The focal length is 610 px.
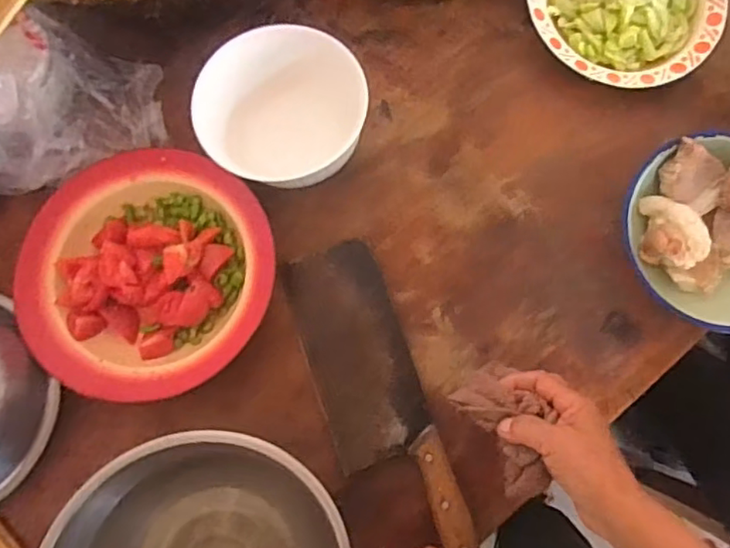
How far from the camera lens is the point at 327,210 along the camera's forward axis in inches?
24.31

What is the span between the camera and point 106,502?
0.553 metres

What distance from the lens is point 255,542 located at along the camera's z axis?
22.36 inches

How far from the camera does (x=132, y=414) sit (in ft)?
1.928

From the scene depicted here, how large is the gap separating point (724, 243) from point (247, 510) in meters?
0.500

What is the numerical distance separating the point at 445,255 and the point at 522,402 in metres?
0.190

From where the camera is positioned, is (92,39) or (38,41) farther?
(92,39)

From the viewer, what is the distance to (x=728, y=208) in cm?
53.5

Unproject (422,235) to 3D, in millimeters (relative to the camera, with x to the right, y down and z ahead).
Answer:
(60, -39, 609)

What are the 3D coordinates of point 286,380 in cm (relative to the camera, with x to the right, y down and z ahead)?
(-6.8, 9.8, 59.8)

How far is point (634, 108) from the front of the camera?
0.608 metres

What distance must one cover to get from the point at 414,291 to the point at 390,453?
151 millimetres

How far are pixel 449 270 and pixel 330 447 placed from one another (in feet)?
0.651

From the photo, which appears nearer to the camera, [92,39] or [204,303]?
[204,303]

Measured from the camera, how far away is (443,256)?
2.000 ft

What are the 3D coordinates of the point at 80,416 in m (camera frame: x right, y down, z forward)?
(-0.241, 0.121, 0.590)

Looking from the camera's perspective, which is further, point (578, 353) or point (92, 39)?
point (92, 39)

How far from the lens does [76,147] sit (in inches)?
22.88

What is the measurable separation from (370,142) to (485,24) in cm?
18.0

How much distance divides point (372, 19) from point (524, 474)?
47.0 centimetres

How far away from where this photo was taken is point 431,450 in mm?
559
